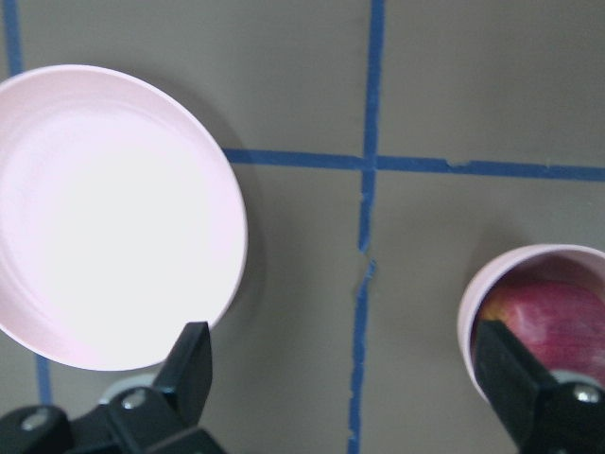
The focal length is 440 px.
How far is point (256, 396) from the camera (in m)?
0.341
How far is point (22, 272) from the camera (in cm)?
31.1
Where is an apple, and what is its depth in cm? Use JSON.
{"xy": [558, 317], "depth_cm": 27.4}
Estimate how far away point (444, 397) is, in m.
0.344
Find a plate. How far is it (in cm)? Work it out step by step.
Pixel: (123, 213)
Endpoints: (123, 74), (123, 369)
Span in pixels = 369 − 74 = 295 px
True span ≈ 19.6 cm
Distance = focal length × true span ÷ span in pixels = 440 × 19.6 ÷ 295 = 29.2 cm
